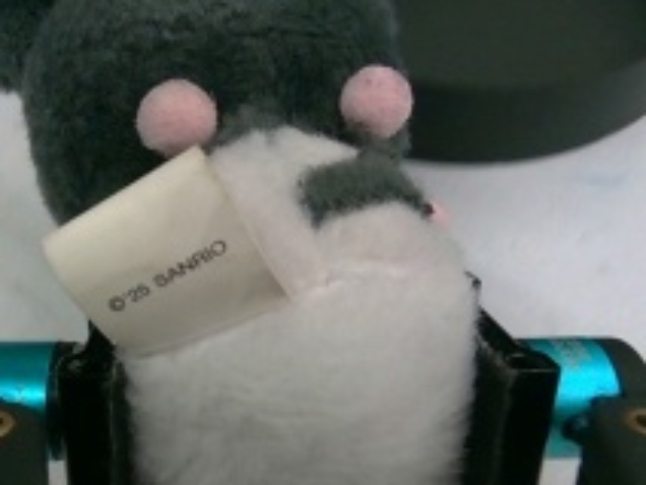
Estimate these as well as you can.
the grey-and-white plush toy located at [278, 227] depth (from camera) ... 7 centimetres.
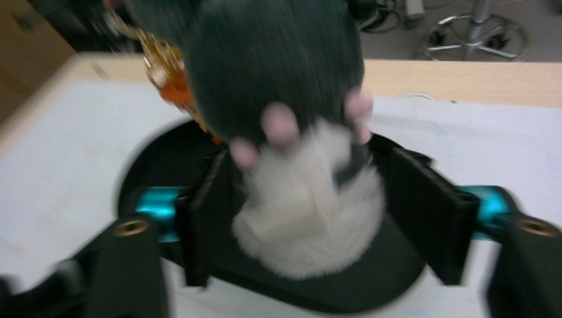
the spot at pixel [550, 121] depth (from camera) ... 25 centimetres.
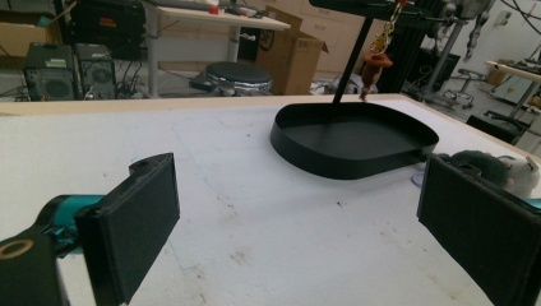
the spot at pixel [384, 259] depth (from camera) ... 24 centimetres.
